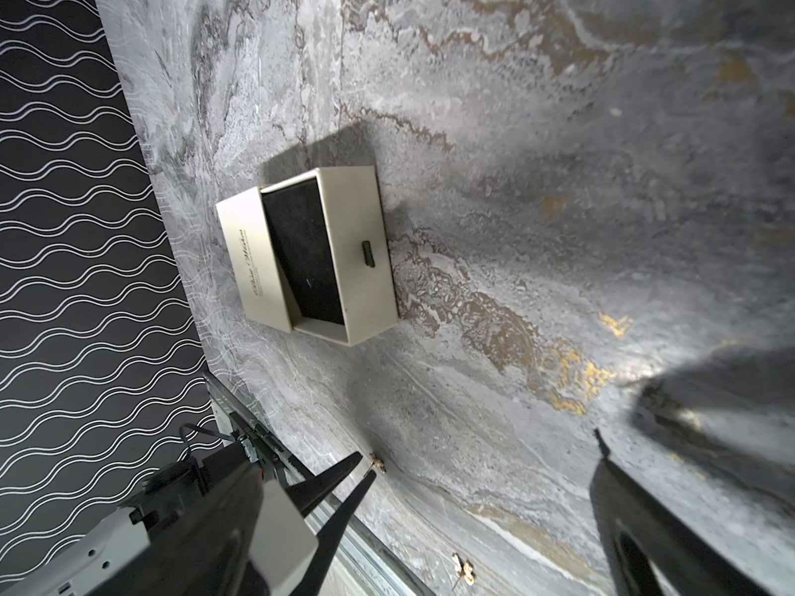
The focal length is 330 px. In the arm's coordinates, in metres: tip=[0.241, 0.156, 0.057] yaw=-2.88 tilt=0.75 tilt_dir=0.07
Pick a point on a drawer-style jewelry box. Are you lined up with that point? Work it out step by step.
Drawer-style jewelry box: at (361, 232)
Where the gripper would land if it went straight down: (525, 392)
Offset right in the picture ≈ -0.081 m
Offset up in the picture ≈ 0.053 m
Picture right, in the arm's axes = (cos(yaw), sin(yaw)) = (cos(-2.88), sin(-2.88)) = (-0.966, -0.259)
Picture up, in the arm's axes = (-sin(yaw), cos(yaw)) = (0.259, -0.966)
Move = offset right · picture right + offset up · picture up = -0.081 · (-0.966, -0.259) + 0.053 · (0.259, -0.966) = (0.092, -0.030) m
Goal = tip + move = (0.241, 0.156) + (0.092, -0.030) = (0.333, 0.126) m
Length of the move = √(0.092² + (-0.030)²) = 0.097 m
Lined up (within 0.02 m)? 0.097 ≥ 0.02, so no
